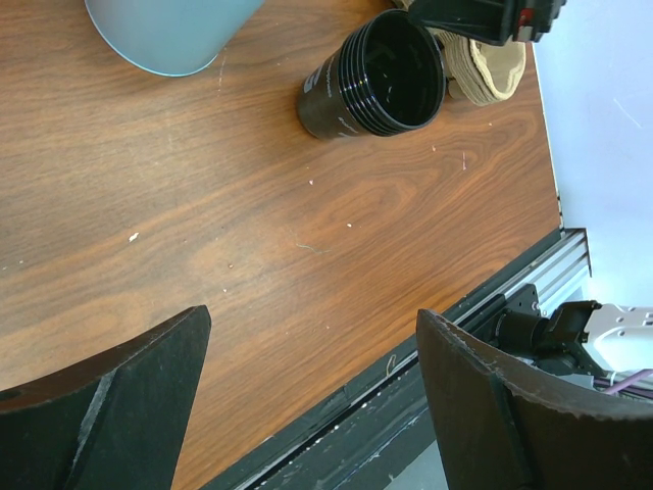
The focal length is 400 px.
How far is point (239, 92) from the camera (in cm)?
35.9
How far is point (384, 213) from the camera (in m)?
0.46
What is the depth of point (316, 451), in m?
0.42
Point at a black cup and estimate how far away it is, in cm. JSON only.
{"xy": [368, 87], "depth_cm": 29.4}
